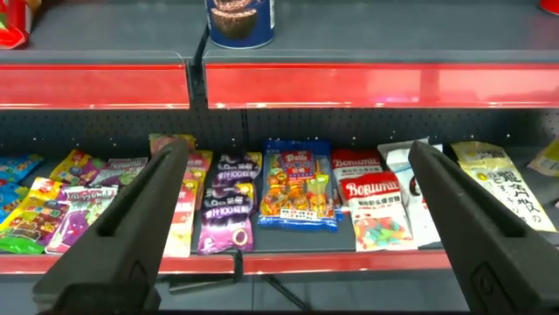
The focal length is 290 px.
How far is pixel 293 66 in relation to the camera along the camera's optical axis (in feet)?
0.838

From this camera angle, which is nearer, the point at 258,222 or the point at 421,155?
the point at 421,155

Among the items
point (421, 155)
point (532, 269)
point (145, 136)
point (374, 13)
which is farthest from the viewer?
point (145, 136)

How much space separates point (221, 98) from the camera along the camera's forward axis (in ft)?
0.861

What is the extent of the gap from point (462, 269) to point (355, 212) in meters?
0.523

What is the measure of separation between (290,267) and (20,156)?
729 mm

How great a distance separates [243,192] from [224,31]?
16.68 inches

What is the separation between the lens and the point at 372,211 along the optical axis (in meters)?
0.594

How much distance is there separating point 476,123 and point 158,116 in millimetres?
784

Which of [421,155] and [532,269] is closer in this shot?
[532,269]

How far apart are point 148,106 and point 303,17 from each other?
0.632ft

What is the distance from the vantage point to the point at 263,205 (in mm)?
601

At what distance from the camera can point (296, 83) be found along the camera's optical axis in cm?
26.0

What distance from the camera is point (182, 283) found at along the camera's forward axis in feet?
2.874

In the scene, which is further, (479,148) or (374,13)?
(479,148)

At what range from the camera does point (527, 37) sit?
284 mm

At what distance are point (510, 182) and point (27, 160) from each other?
3.825ft

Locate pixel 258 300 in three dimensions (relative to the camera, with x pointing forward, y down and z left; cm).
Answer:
(87.6, 41.6, 5.4)

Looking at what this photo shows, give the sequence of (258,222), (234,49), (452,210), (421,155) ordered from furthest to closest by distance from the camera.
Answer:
(258,222) → (234,49) → (421,155) → (452,210)

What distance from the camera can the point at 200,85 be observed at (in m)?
0.269

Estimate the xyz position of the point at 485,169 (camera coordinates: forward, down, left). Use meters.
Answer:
(0.675, 0.011, -0.499)

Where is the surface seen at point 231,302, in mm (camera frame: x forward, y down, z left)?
(871, 419, 138)

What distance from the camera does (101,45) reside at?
0.270 metres
